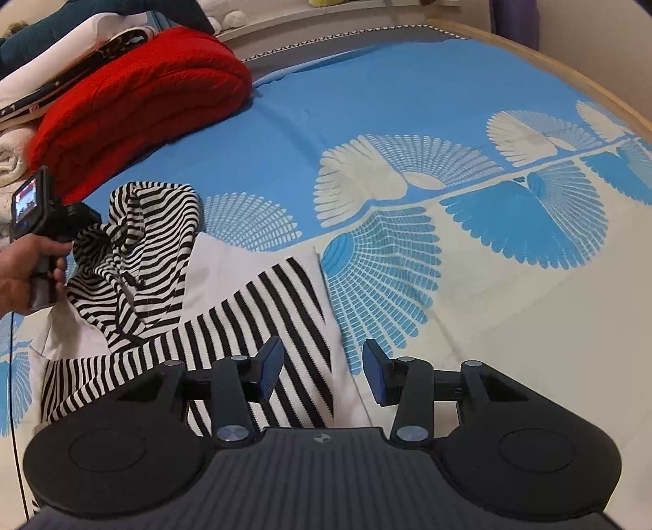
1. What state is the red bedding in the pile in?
Folded and stacked
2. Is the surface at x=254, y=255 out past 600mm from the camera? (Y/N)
N.
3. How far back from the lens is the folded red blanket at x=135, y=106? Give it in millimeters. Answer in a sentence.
It's 470mm away.
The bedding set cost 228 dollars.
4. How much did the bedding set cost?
The bedding set cost 228 dollars.
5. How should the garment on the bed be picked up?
Grip the soft fabric gently by an edge and lift slowly so it doesn't snag or bunch up.
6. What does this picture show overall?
A robot or hand-held gripper faces a bed with a black-and-white striped garment on a patterned sheet, a stack of bedding behind it, and a hand holding a dark device at the left.
